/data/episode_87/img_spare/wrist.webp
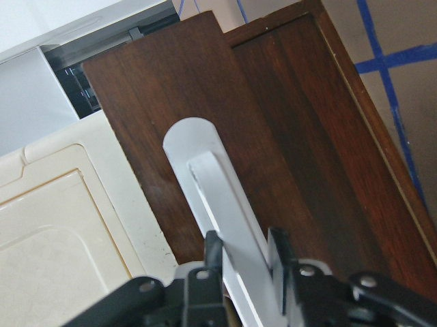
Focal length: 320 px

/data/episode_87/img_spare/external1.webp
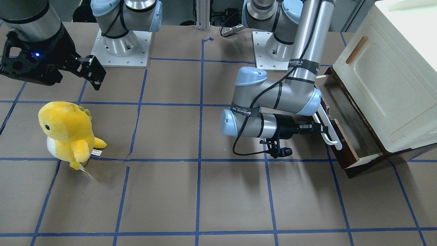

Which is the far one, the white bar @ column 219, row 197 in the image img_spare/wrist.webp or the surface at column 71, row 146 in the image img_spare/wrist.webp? the surface at column 71, row 146 in the image img_spare/wrist.webp
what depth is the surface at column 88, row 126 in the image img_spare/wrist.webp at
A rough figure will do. around 10 inches
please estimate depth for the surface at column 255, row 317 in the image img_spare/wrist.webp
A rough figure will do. around 6 inches
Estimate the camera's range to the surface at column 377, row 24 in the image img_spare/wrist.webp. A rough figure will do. around 9 inches
